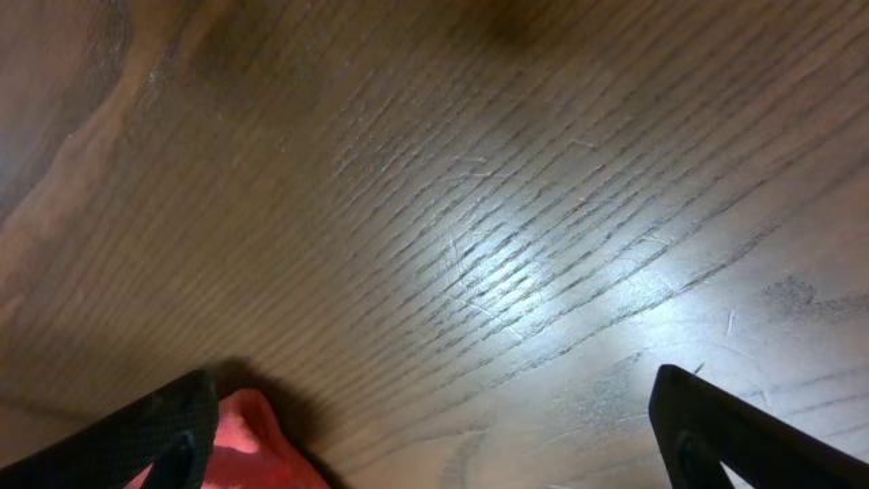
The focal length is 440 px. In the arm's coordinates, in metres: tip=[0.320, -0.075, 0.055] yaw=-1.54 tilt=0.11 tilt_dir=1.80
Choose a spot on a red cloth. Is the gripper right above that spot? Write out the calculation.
Red cloth: pixel (254, 462)
Spot straight below the gripper: (452, 259)
Error right in the image ≈ -0.089 m
Error up in the image ≈ -0.109 m
Image right, in the arm's axes = (cos(yaw), sin(yaw)) = (cos(-1.54), sin(-1.54)) = (0.031, -1.000)
Image up, in the arm's axes = (-sin(yaw), cos(yaw)) = (1.000, 0.031)
Move = error right × image right + error up × image up = -0.089 × (0.031, -1.000) + (-0.109) × (1.000, 0.031) = (-0.112, 0.086) m
Goal = tip + move = (0.320, -0.075) + (-0.112, 0.086) = (0.208, 0.011) m
Length of the move = √((-0.112)² + 0.086²) = 0.141 m
Lined up (within 0.02 m)? 0.141 ≥ 0.02, so no
